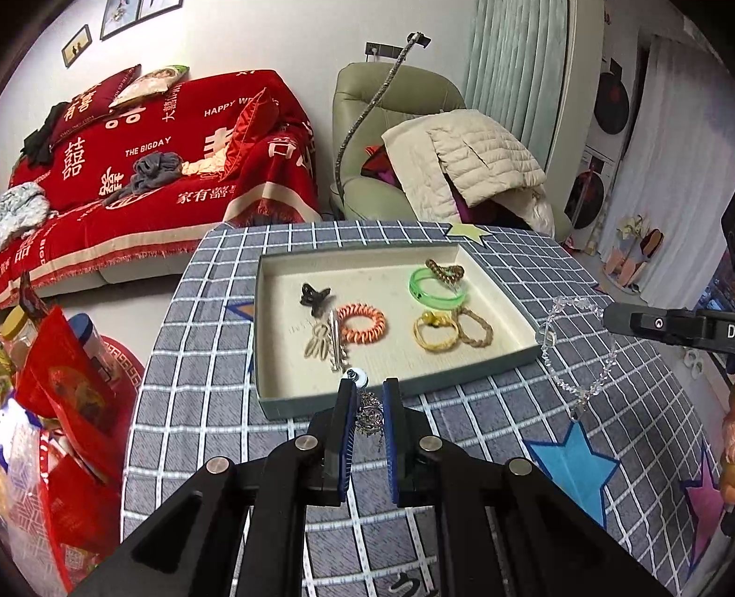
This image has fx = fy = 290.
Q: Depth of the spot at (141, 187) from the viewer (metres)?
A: 0.893 m
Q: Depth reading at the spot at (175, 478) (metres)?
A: 0.157 m
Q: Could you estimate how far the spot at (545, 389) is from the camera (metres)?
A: 0.259 m
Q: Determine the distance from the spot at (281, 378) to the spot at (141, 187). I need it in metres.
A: 1.241 m
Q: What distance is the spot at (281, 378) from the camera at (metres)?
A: 0.247 m
